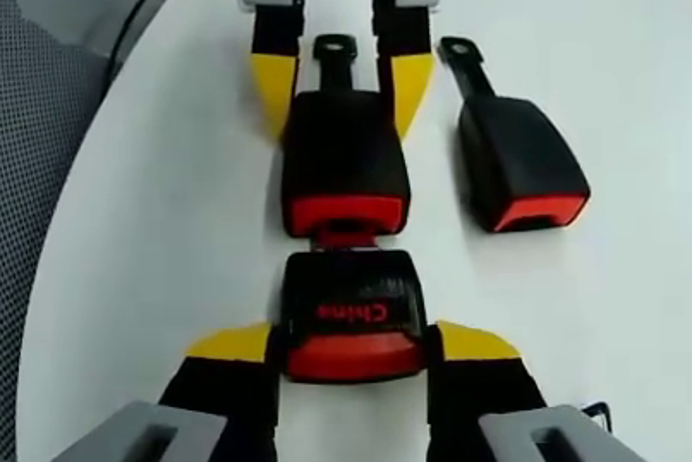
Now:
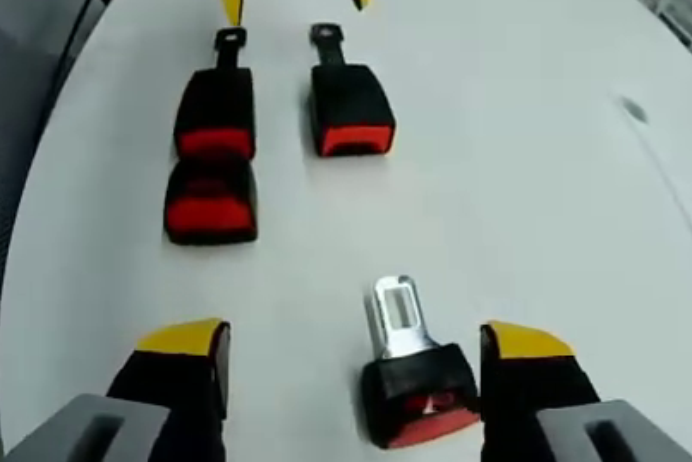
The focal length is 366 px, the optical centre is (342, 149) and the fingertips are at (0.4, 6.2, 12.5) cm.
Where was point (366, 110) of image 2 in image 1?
[555, 174]
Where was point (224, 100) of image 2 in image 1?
[347, 143]
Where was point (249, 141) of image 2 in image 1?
[401, 211]
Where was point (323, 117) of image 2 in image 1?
[504, 183]
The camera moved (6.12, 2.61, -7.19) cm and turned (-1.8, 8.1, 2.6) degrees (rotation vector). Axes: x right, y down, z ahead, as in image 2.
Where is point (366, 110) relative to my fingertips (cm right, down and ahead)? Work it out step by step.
In image 1: (555, 174)
Lens distortion: too large to triangulate
Depth by eye ~ 23.2 cm
Right of the camera = (x - centre x) * depth / focal length = (366 - 342) * 23.2 / 366 = 1.5 cm
Down from the camera = (y - centre y) * depth / focal length = (110 - 149) * 23.2 / 366 = -2.5 cm
Offset = (right, down, depth) - fingertips = (1.5, -2.5, 23.2) - (0.4, 6.2, 12.5) = (1.1, -8.7, 10.7) cm
Is that point where the fingertips would close? no
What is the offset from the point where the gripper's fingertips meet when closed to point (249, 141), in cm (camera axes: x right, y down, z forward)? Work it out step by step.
In image 1: (401, 211)
Lens distortion: small
Without the rotation = (401, 211) rotated by (1.8, -8.1, -2.6) degrees = (351, 197)
Shift in x = 351 - 249 = 102 px
Pixels from centre = 351 - 342 = 9 px
Depth = (focal length * move right - pixels from centre * move ahead) / shift = (366 * 6.12 - 9 * (-7.19)) / 102 = (2239.92 - (-64.71)) / 102 = 2304.63 / 102 = 22.6 cm
Right of the camera = (x - centre x) * depth / focal length = (249 - 342) * 22.6 / 366 = -5.7 cm
Down from the camera = (y - centre y) * depth / focal length = (141 - 149) * 22.6 / 366 = -0.5 cm
Offset = (right, down, depth) - fingertips = (-5.7, -0.5, 22.6) - (0.4, 6.2, 12.5) = (-6.1, -6.7, 10.1) cm
Is that point where the fingertips would close? no
